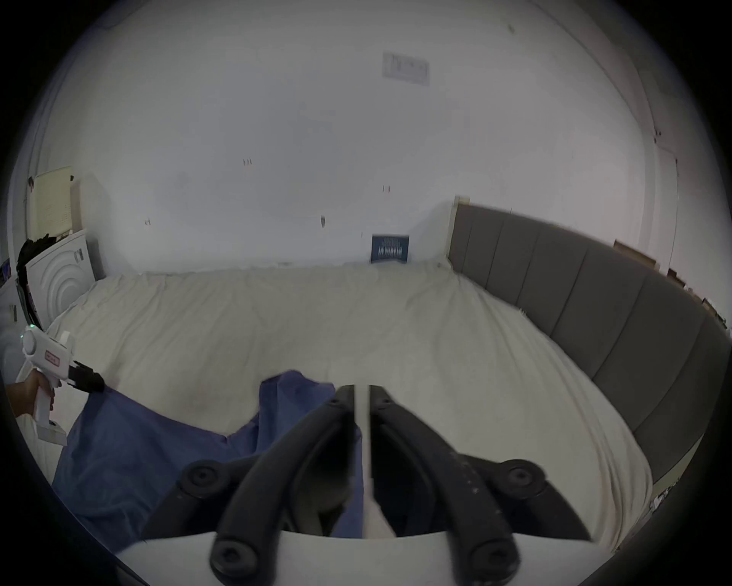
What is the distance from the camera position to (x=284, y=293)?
24.89 inches

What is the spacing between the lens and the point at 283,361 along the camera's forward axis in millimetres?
376

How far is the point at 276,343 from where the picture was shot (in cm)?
41.7

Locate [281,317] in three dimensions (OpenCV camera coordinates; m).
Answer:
(-0.210, 0.058, 0.510)

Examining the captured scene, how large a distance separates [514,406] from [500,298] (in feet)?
1.265

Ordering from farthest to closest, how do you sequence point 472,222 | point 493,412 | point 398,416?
point 472,222 > point 493,412 > point 398,416

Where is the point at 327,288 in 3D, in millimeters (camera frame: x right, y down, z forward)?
(-123, -15, 677)

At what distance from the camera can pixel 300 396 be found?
29.6 cm

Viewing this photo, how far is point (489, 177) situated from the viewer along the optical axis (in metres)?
0.896

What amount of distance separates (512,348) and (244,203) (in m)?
1.068

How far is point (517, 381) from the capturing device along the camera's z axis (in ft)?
1.057

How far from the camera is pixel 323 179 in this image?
0.816 metres

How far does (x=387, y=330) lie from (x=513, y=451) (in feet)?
1.143

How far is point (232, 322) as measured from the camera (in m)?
0.469

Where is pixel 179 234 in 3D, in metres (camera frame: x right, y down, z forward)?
(-0.912, -0.291, 0.772)

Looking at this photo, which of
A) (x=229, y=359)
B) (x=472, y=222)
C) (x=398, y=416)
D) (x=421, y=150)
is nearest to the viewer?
(x=398, y=416)

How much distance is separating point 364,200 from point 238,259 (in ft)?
2.094

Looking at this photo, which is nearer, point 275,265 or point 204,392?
point 204,392

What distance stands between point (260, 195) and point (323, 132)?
0.374 meters

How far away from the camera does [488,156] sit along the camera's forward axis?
844 mm

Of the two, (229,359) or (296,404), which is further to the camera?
(229,359)

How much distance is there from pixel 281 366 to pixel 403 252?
804 mm

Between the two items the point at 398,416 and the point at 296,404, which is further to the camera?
the point at 296,404
